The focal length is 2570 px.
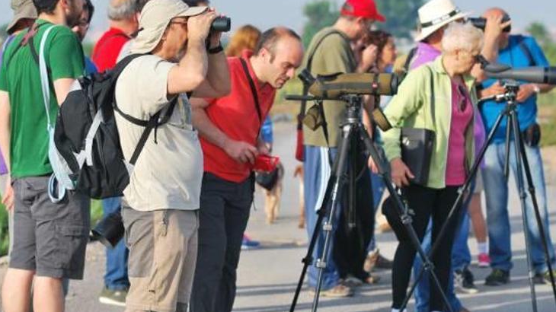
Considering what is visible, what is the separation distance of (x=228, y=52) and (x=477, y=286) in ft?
8.54

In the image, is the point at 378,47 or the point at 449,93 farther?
the point at 378,47

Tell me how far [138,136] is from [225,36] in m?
1.66

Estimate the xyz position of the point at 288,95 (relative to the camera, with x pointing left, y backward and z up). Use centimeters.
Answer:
(-5, -1363, 32)

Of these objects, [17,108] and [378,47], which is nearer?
[17,108]

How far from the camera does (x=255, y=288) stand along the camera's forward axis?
17831 mm

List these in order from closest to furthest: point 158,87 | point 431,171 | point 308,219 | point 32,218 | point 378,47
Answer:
point 158,87 → point 32,218 → point 431,171 → point 308,219 → point 378,47

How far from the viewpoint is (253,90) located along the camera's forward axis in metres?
13.1

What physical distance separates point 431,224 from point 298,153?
109 inches

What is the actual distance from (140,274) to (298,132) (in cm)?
756

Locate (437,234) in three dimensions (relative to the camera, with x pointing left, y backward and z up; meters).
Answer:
(-0.93, -14.92, -0.45)

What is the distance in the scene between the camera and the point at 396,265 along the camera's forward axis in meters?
14.5

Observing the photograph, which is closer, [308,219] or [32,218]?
[32,218]

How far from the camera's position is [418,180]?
46.7ft

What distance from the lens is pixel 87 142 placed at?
33.9 feet

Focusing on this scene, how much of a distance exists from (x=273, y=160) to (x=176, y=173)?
9.33 ft

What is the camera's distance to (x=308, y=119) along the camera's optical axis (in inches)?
522

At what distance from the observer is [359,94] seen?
12.9 metres

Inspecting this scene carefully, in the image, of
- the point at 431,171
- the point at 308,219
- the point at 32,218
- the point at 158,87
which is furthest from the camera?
the point at 308,219

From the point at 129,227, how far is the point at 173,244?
0.26 m

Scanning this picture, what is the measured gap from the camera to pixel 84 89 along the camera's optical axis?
1039cm

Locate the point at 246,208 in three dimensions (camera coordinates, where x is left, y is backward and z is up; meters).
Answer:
(0.16, -13.09, -0.27)

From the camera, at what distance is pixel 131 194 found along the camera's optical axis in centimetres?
1036
